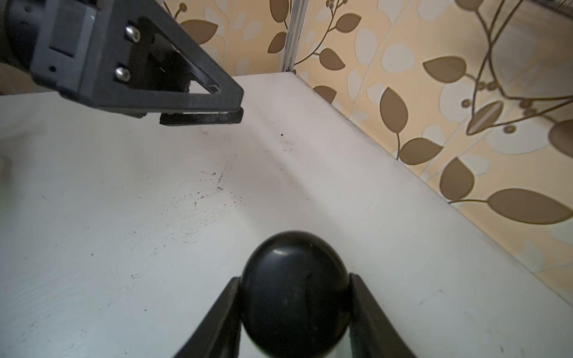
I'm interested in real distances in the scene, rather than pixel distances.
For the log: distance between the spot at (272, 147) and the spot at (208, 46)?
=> ~37.4 cm
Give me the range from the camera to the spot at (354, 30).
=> 56.2 cm.
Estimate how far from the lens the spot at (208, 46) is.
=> 58.1 cm, roughly.
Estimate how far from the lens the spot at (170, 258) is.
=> The spot at (170, 258) sits about 26.1 cm away.
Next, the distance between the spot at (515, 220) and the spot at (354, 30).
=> The distance is about 57.4 cm.
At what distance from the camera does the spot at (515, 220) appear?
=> Around 43.1 cm.
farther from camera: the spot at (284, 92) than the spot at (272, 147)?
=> yes
